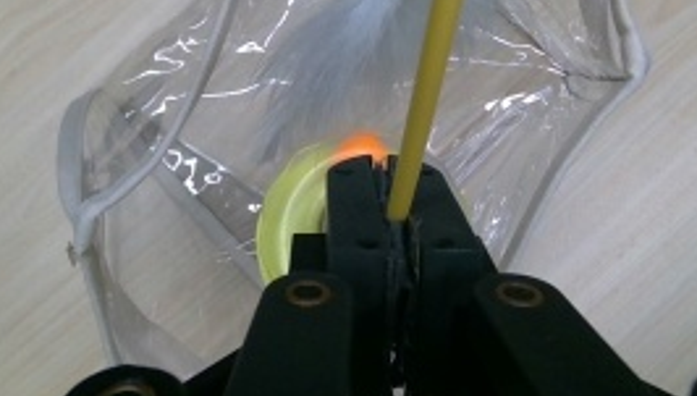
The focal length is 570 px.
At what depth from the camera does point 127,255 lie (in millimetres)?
366

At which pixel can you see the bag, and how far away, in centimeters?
(169, 69), 36.8 centimeters

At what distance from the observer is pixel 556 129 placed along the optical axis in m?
0.375

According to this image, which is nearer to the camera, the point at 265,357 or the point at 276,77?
the point at 265,357

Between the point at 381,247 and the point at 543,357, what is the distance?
0.032 metres

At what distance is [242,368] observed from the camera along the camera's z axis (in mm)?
61

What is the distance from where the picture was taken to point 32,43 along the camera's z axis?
36.9cm

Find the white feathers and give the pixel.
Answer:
(352, 19)

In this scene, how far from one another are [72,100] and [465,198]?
26.5 cm

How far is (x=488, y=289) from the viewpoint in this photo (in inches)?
3.07

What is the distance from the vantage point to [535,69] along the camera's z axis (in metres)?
0.375

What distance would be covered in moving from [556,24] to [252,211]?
0.234 metres

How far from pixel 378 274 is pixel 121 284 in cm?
31.9

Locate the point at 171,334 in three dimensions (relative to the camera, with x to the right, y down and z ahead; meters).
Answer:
(-0.114, 0.088, 0.366)

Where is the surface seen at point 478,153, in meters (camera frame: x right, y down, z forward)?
(0.084, -0.029, 0.373)

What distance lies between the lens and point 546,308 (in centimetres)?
7.4

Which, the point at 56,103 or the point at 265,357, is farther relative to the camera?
the point at 56,103

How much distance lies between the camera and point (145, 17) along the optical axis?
371 millimetres

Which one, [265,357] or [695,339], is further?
[695,339]

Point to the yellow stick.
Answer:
(438, 45)
